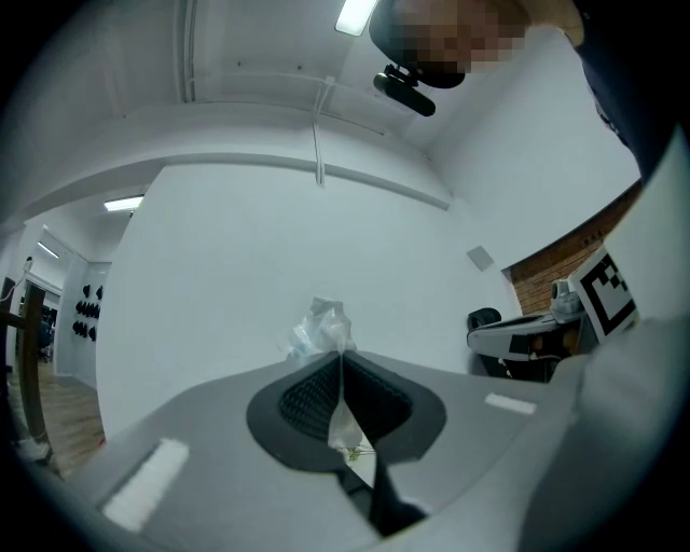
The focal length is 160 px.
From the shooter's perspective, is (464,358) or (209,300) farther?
(464,358)

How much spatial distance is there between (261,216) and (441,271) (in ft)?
3.436

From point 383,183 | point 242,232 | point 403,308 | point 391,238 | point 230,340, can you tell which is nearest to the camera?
point 230,340

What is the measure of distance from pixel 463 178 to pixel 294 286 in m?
1.848

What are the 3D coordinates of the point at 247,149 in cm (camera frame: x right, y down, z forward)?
(-52.9, -70.4, 69.3)

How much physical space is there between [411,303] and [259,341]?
0.673m

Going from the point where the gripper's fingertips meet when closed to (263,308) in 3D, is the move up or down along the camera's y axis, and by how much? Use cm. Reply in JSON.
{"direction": "down", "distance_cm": 5.9}

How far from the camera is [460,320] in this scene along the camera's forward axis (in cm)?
85.3

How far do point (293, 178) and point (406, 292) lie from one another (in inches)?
33.23

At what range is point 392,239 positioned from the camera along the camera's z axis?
0.873 m

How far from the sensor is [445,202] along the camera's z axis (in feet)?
4.155

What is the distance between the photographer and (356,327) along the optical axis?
611mm

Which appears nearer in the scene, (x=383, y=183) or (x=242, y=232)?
(x=242, y=232)

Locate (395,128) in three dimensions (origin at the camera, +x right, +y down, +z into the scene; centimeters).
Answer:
(61.3, -171.4, 146.4)

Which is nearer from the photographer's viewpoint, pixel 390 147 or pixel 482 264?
pixel 482 264

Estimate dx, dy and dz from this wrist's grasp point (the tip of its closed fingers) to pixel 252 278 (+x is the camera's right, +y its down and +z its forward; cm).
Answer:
(-32.5, -4.2, 42.3)

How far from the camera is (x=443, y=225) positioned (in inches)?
46.77

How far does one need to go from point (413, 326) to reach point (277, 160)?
44.18 inches

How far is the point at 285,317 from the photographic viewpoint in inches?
20.86

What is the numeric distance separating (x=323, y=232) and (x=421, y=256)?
594mm

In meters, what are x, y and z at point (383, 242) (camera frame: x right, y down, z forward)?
(0.216, -0.178, 0.837)

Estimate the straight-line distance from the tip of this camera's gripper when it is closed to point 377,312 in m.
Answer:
0.587

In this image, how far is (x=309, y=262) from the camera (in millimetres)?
640

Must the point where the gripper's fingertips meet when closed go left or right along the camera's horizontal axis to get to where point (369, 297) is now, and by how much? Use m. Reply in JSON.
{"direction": "right", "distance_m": 0.106}

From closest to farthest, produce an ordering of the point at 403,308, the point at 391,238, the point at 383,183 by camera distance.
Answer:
1. the point at 403,308
2. the point at 391,238
3. the point at 383,183

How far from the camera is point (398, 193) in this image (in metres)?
1.098

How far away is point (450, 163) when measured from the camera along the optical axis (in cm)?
137.4
